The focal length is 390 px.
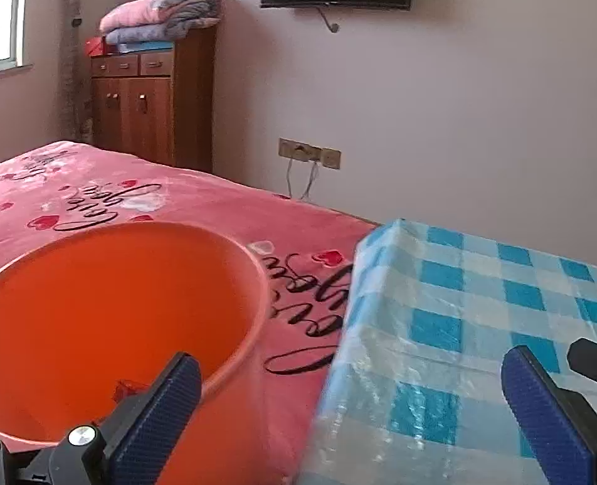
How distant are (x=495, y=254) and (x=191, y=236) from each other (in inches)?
17.54

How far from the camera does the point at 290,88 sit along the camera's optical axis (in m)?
1.77

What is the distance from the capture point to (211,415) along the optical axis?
15.2 cm

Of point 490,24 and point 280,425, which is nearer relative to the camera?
point 280,425

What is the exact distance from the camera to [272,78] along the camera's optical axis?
1.80 metres

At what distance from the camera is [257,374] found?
188mm

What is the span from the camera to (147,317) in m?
0.30

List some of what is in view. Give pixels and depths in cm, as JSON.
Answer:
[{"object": "orange bucket", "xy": [106, 339], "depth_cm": 29.4}]

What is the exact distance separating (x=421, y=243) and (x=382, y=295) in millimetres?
163

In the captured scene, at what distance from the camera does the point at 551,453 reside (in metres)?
0.07

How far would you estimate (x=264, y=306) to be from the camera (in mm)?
197

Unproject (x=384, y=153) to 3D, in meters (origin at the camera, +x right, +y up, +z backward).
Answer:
(0.375, 0.398, -1.652)

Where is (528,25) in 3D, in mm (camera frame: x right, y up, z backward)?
(844, 845, -1103)

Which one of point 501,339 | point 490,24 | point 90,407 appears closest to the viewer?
point 90,407

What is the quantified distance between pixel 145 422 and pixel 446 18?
162.9 centimetres

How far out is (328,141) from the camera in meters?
1.78

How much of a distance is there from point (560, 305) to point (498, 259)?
122 millimetres

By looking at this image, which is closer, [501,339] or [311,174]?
[501,339]
